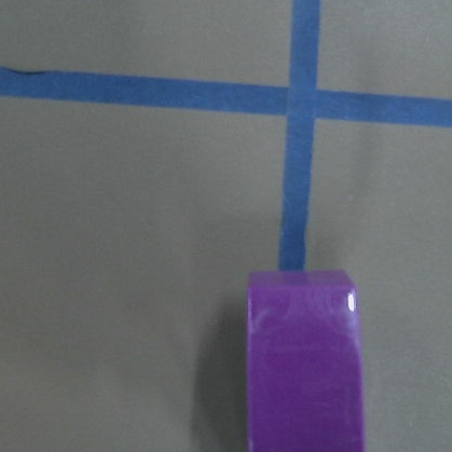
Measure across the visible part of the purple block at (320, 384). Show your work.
Actual size ≈ 3.2 cm
Opposite edges: (248, 385), (361, 384)
Size in pixels = √((361 - 248)² + (385 - 384)²) = 113 px
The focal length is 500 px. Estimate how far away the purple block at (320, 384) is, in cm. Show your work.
Depth = focal length · actual size / size in pixels = 500 · 3.2 / 113 = 14.2 cm
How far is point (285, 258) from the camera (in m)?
0.182
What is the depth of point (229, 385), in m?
0.185
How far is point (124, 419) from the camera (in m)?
0.184
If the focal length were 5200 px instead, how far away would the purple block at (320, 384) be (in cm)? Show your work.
Depth = focal length · actual size / size in pixels = 5200 · 3.2 / 113 = 147.3 cm
